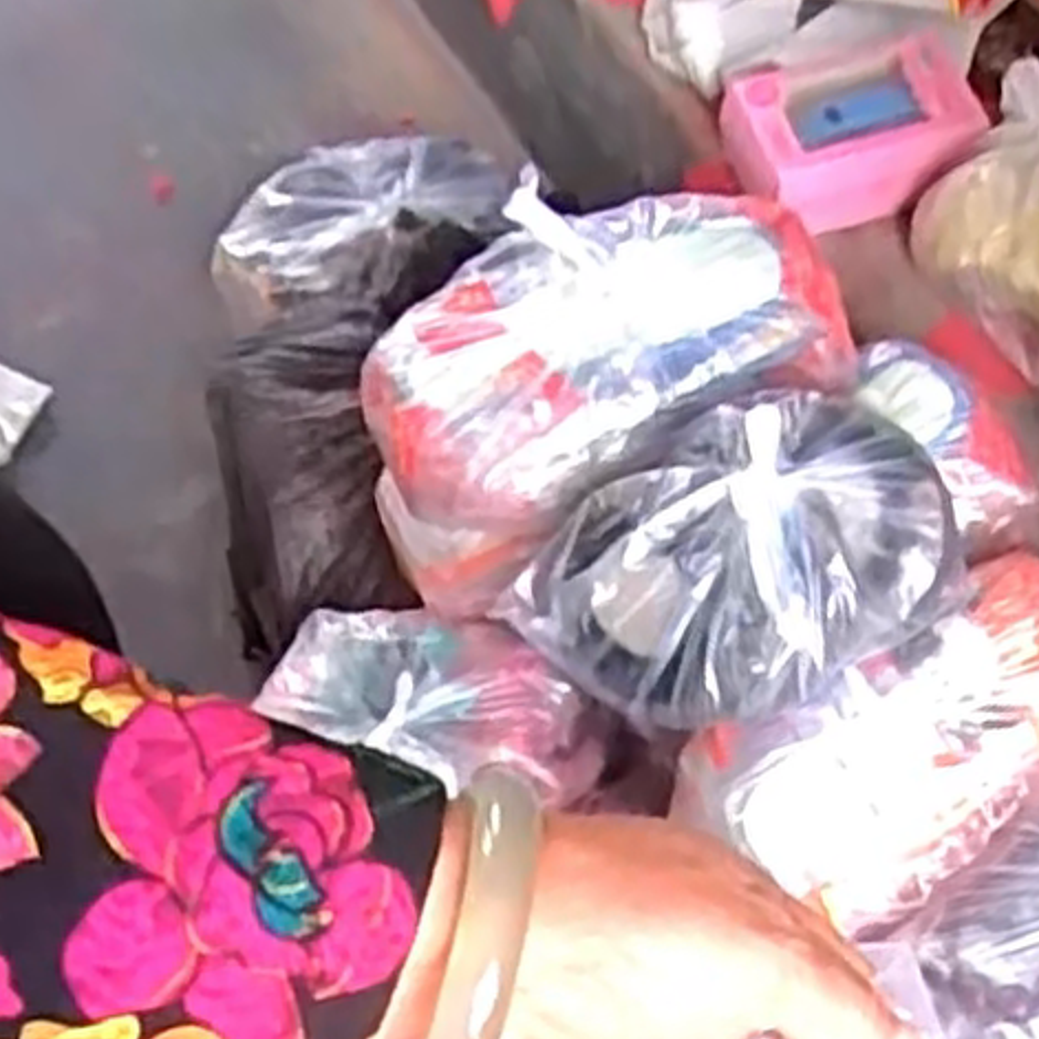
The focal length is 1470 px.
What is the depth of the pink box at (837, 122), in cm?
70.1
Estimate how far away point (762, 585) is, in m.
0.522
